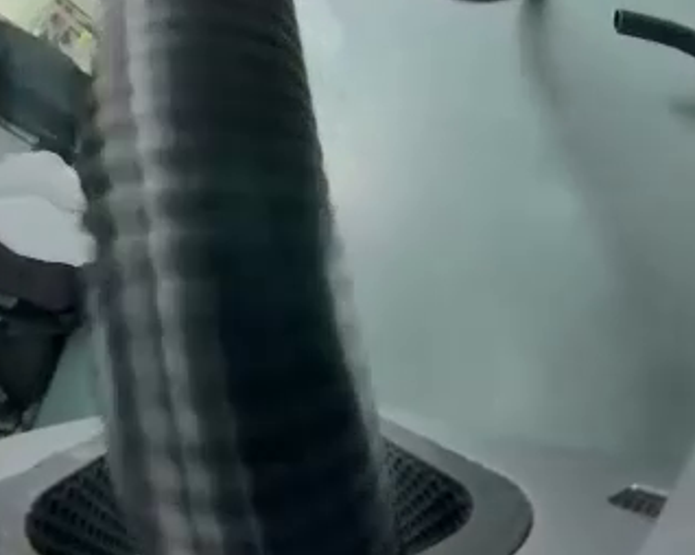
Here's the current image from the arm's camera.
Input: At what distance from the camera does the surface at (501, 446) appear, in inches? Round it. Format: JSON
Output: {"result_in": 12}
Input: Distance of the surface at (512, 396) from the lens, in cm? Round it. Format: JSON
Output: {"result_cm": 32}
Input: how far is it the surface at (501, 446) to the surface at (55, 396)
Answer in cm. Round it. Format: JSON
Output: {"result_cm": 92}
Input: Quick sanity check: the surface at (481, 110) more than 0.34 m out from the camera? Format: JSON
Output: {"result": true}
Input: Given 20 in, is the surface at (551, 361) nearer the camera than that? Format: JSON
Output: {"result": true}
